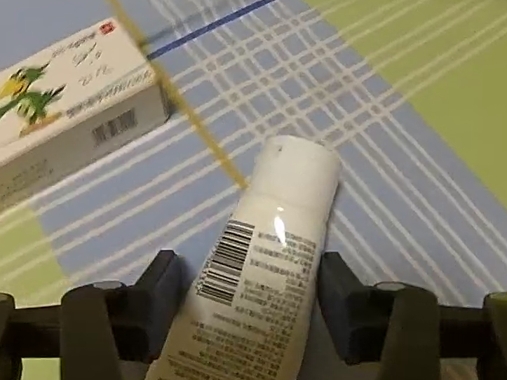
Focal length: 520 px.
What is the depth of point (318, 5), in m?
0.232
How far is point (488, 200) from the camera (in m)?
0.186
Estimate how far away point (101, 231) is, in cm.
17.5
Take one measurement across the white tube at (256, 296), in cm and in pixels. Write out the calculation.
Actual size ≈ 3.4 cm
Opposite edges: (201, 268), (308, 323)
Size in the image = √((308 − 201)² + (323 − 268)²) = 120 px
